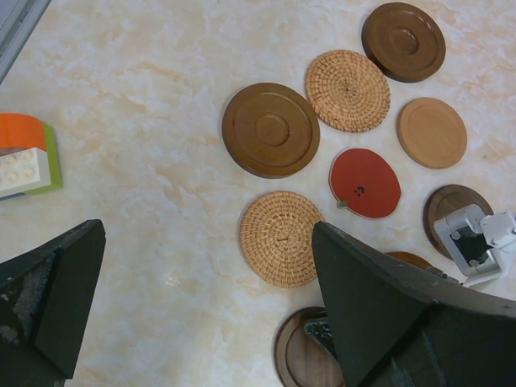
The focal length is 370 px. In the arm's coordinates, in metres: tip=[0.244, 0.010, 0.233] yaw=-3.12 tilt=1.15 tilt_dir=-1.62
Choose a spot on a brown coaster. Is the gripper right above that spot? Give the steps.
Brown coaster: pixel (269, 123)
Where the gripper would land: (171, 264)
Gap right in the image ≈ 0.103 m
Gap up in the image ≈ 0.154 m
Image right, in the arm's axes = (cos(yaw), sin(yaw)) = (cos(-3.12), sin(-3.12)) = (-1.000, -0.022)
Image up, in the arm's axes = (-sin(yaw), cos(yaw)) = (0.022, -1.000)
Move = gap right * image right + gap up * image up = 0.103 * (-1.000, -0.022) + 0.154 * (0.022, -1.000) = (-0.100, -0.156) m
Target = tip + move = (0.244, 0.010) + (-0.100, -0.156) = (0.144, -0.146) m
Distance to move = sqrt((-0.100)^2 + (-0.156)^2) = 0.185 m
Lined up (within 0.02 m)? 0.185 >= 0.02, so no
